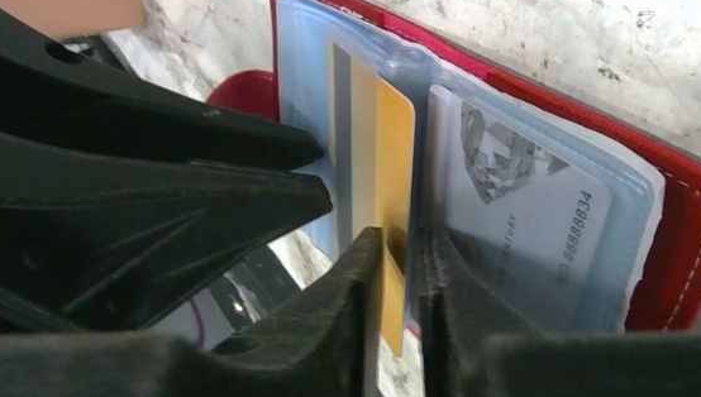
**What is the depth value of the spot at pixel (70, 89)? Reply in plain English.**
About 6.3 inches from the camera.

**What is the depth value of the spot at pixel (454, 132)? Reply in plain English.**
About 4.9 inches from the camera.

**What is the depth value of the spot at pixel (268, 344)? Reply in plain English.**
About 3.0 inches from the camera.

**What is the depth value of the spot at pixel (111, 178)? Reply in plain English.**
About 5.8 inches from the camera.

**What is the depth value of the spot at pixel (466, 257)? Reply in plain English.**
About 5.3 inches from the camera.

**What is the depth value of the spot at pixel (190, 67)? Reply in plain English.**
About 12.2 inches from the camera.

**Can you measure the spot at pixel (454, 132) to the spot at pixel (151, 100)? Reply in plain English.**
I'd say 3.7 inches.

